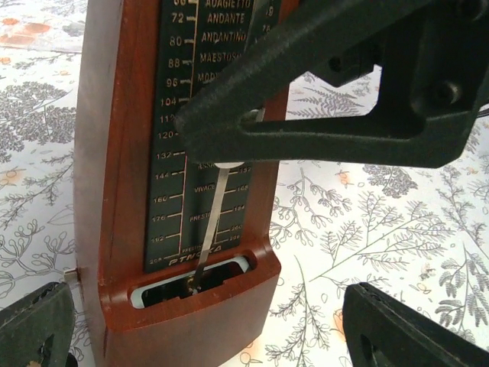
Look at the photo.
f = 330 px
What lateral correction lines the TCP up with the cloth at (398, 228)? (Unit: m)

Just about 0.158m to the right.

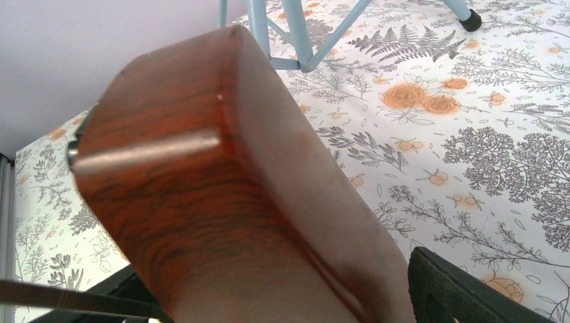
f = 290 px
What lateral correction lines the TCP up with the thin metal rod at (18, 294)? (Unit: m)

Just about 0.045m to the left.

